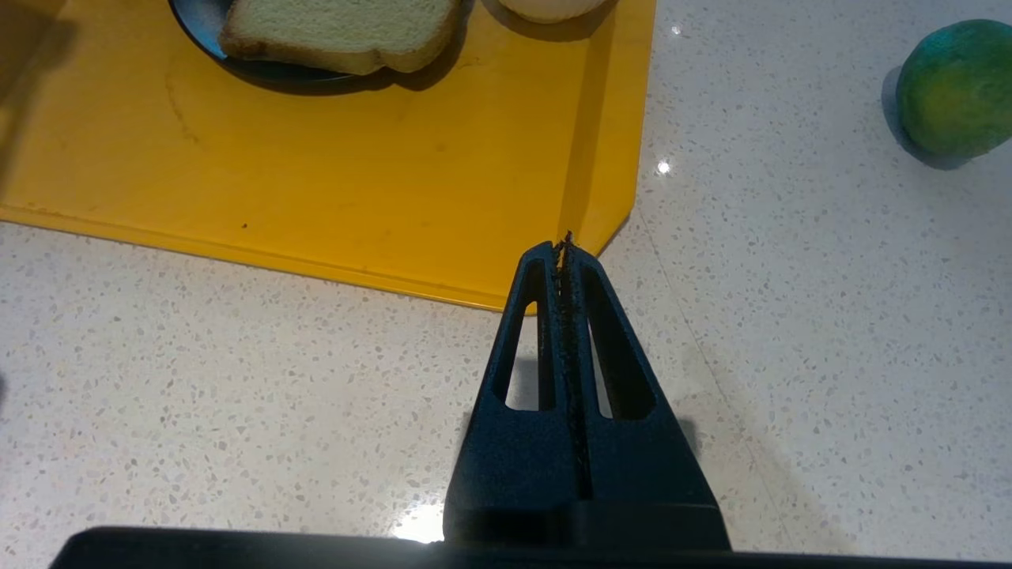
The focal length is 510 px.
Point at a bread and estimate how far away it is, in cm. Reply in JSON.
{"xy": [349, 36], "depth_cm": 29.9}
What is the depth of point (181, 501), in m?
0.25
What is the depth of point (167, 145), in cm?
31.0
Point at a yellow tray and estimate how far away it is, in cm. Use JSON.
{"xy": [388, 188], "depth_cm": 30.5}
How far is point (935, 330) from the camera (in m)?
0.29
